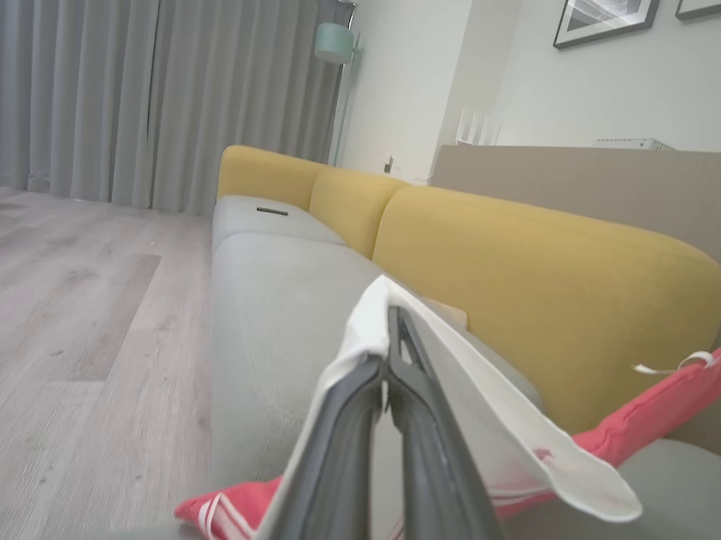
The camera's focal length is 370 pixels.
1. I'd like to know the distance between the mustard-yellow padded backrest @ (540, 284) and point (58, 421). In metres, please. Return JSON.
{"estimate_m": 1.100}
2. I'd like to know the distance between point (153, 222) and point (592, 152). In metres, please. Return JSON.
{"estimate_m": 2.807}
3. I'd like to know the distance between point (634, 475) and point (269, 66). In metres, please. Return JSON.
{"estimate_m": 3.644}
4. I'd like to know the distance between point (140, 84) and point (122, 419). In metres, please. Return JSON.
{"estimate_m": 2.990}
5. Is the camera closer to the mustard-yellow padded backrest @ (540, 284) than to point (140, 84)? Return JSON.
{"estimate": true}
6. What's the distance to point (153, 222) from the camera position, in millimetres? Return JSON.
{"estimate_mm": 2780}
